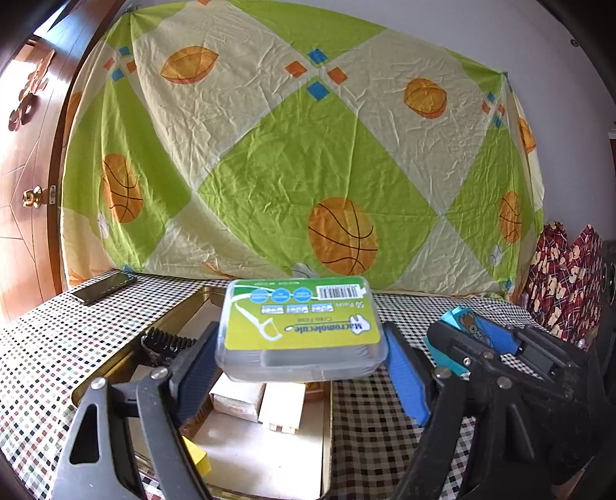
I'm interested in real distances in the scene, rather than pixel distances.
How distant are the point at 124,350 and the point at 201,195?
355mm

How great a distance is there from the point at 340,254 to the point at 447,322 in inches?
14.07

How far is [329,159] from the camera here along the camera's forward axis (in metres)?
0.43

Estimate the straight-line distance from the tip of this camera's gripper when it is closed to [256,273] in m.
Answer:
0.39

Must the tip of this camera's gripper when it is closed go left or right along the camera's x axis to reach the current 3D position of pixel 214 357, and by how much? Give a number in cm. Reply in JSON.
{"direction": "left", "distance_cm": 3.8}

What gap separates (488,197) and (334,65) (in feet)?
1.69

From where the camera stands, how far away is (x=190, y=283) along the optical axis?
479 millimetres

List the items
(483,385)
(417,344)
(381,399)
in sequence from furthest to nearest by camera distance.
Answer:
(417,344) → (381,399) → (483,385)

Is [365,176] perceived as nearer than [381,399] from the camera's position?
No

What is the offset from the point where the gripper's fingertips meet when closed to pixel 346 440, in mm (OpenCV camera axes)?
(39, 119, 28)

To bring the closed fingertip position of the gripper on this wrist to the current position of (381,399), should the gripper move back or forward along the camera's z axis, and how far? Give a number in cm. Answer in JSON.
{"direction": "forward", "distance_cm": 8.4}

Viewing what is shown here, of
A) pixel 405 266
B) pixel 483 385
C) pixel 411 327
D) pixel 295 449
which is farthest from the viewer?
pixel 405 266

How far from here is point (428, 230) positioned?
18.96 inches

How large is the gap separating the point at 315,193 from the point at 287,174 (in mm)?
67

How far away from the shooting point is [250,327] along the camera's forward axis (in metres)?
0.10

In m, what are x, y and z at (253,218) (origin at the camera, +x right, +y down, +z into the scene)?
(-0.094, -0.088, 0.453)

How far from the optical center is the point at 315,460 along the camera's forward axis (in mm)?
136

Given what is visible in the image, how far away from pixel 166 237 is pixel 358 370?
1.608 feet

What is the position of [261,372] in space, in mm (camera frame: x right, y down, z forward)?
(-17, 46, 92)

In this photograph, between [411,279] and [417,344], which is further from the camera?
[411,279]

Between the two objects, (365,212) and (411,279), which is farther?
(411,279)

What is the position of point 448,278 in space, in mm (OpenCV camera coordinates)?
(375, 39, 516)

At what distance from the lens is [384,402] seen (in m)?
0.21

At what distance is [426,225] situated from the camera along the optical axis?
47.9 cm

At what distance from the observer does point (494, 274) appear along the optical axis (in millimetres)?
523

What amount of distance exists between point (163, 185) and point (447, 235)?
65.9 cm

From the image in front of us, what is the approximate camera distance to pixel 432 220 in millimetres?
476
